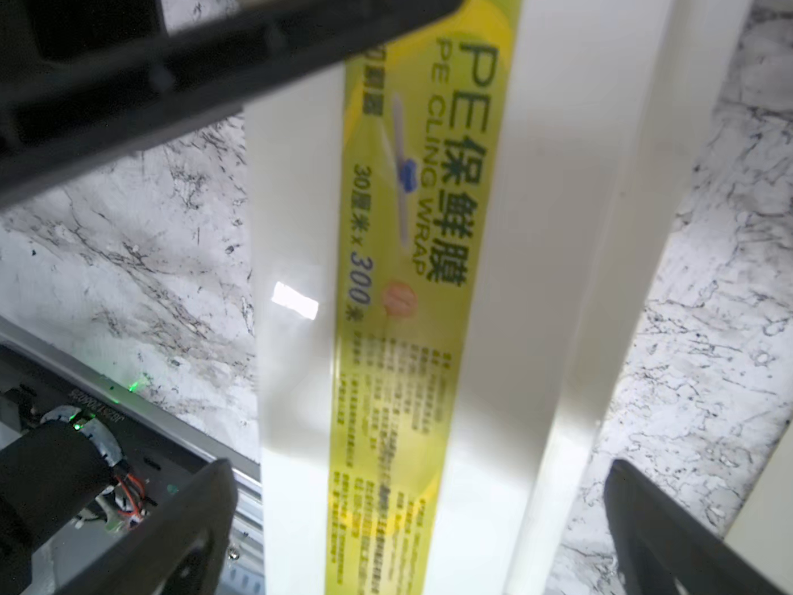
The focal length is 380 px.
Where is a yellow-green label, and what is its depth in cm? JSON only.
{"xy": [426, 85], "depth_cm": 6.6}
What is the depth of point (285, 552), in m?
0.111
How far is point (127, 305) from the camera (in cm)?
24.1
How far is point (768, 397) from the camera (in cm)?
16.2
